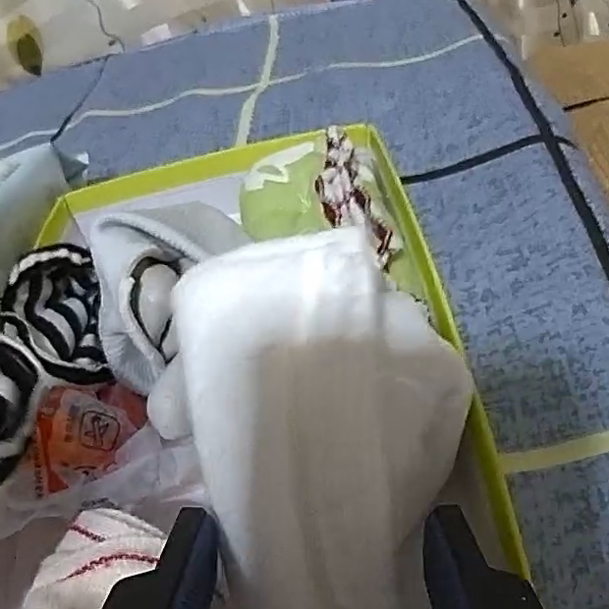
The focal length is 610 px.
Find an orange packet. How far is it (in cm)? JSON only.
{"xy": [83, 437], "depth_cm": 16.9}
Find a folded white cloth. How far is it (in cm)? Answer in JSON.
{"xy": [328, 408], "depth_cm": 11.5}
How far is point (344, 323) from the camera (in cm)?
11.5
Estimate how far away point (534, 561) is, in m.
0.15
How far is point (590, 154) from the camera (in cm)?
39.6
